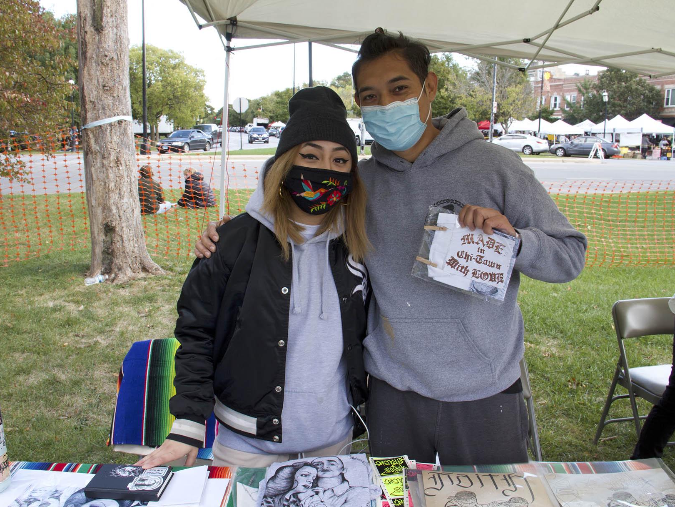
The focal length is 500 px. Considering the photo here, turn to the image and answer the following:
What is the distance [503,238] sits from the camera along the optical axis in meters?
1.45

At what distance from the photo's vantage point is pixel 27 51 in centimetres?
973

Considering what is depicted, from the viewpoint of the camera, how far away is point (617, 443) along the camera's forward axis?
134 inches

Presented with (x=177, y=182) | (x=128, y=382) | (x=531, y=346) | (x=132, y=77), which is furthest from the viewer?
(x=132, y=77)

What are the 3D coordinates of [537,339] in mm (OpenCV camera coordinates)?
(1927, 823, 4867)

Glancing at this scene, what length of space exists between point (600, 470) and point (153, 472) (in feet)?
4.06

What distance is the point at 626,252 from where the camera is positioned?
8.10m

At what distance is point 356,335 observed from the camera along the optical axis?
5.41ft

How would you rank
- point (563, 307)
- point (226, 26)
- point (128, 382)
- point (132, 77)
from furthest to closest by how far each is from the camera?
1. point (132, 77)
2. point (563, 307)
3. point (226, 26)
4. point (128, 382)

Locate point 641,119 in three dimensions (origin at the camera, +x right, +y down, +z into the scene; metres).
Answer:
(21.89, -9.62, 36.52)

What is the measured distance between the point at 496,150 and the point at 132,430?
6.55 feet

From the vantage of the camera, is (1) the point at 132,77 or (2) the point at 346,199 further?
(1) the point at 132,77

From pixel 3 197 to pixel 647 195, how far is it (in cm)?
1687

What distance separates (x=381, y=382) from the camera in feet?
5.77

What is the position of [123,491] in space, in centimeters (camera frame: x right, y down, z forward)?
(-53, 59, 123)

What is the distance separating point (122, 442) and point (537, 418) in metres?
2.79

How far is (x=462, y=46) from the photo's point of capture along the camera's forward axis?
11.5ft

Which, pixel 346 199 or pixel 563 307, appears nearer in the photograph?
pixel 346 199

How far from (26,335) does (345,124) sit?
4.42 m

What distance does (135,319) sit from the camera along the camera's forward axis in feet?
16.9

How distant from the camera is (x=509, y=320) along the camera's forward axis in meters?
1.68

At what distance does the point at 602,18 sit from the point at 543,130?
38776mm

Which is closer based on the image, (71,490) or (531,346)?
(71,490)
